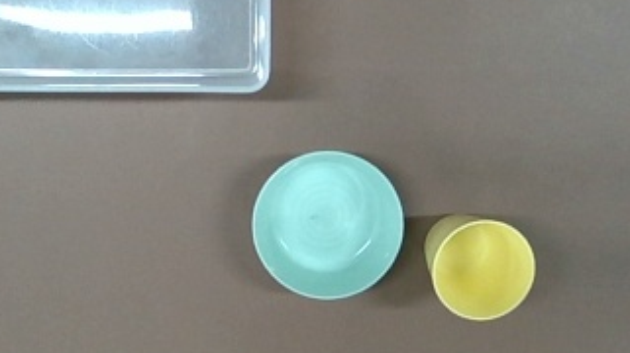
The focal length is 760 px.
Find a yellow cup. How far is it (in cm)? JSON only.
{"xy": [483, 269], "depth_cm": 59.4}
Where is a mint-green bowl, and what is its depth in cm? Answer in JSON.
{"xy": [326, 224], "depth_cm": 64.6}
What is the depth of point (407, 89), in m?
0.638
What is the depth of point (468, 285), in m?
0.594
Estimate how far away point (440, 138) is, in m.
0.643
